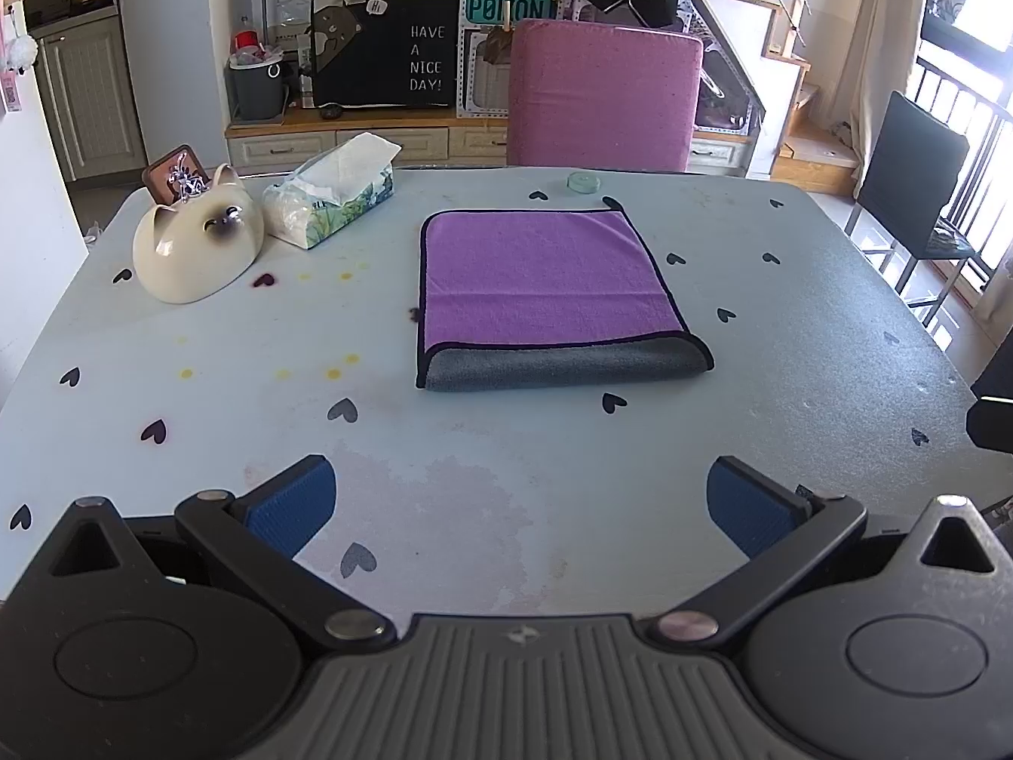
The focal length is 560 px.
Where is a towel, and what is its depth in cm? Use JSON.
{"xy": [549, 300], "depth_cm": 62.9}
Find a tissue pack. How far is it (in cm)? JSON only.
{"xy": [330, 198], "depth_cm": 65.1}
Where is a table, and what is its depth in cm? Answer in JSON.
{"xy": [145, 383], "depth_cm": 48.4}
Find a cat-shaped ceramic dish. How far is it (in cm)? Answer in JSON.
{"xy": [197, 253], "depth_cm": 55.2}
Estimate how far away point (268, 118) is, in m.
2.157
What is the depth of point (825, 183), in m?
2.634
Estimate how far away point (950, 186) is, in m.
1.359
